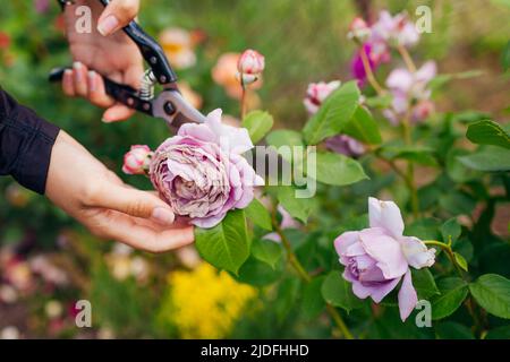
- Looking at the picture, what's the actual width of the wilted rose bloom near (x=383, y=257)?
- The width of the wilted rose bloom near (x=383, y=257) is 9.8 centimeters.
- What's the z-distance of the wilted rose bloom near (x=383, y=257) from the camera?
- From where the picture was taken, the wilted rose bloom near (x=383, y=257) is about 76.4 centimeters away.
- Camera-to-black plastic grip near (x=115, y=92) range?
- Along the camera's viewing axis, the black plastic grip near (x=115, y=92) is 96.0 centimeters out.
